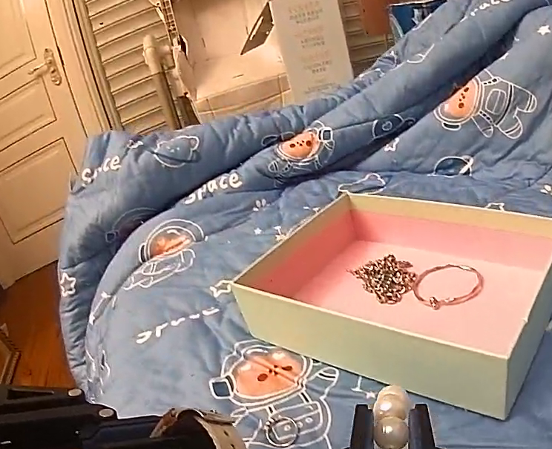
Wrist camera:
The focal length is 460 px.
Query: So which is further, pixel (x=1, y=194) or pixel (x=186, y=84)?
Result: pixel (x=1, y=194)
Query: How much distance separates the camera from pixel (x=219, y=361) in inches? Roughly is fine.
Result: around 13 inches
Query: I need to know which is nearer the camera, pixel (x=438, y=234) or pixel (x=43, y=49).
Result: pixel (x=438, y=234)
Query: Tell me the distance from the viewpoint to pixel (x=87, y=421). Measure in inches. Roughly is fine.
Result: around 7 inches
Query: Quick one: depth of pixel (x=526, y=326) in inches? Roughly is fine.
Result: around 8 inches
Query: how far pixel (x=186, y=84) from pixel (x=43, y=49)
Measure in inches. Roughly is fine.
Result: around 45 inches
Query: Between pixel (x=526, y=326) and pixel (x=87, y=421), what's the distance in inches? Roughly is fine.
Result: around 9 inches
